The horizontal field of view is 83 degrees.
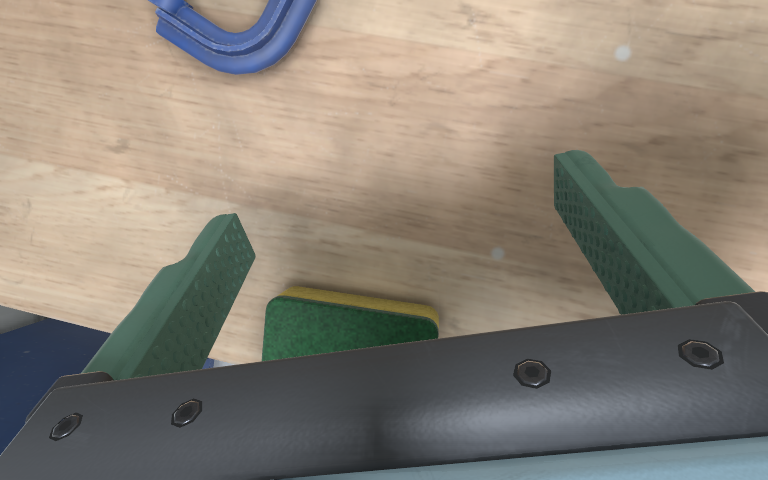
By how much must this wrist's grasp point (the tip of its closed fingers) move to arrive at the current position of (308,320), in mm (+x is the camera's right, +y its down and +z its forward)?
(-44, 54, 80)

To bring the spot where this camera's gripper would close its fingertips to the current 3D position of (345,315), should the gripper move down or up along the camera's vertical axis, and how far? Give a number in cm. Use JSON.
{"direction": "down", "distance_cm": 5.1}

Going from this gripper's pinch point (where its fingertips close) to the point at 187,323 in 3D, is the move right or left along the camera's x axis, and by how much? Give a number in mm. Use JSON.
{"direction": "left", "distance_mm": 56}

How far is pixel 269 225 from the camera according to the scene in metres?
0.263

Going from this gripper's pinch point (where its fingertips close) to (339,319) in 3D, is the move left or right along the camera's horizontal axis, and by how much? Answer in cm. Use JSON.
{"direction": "left", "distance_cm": 2.7}

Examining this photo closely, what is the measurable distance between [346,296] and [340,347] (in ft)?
0.104

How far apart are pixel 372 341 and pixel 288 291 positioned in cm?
5.8

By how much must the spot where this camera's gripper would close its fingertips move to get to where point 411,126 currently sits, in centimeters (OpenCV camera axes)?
(1.3, -5.4, 9.3)

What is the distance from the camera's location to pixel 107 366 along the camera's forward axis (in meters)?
0.097

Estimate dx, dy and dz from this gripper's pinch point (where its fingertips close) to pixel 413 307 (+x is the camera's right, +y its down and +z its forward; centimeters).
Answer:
(1.4, 4.9, 9.3)

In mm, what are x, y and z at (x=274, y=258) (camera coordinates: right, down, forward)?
(-67, 11, 265)

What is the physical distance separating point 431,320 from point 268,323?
0.089 meters

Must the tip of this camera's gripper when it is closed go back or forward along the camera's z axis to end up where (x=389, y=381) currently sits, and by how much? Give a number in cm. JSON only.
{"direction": "back", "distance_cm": 9.1}

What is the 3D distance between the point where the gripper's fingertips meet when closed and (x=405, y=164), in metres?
0.101

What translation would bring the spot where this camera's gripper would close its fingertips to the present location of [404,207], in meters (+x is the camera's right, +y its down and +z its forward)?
(0.009, -0.008, 0.098)

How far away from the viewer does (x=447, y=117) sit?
0.242 meters

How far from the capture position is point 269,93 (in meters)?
0.253

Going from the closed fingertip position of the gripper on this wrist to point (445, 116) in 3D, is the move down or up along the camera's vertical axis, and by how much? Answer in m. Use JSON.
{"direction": "up", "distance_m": 0.058}

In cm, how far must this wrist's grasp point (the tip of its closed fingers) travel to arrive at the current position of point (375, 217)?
10.2

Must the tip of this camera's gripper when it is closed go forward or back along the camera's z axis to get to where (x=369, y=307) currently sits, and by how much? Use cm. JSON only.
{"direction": "forward", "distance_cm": 8.4}
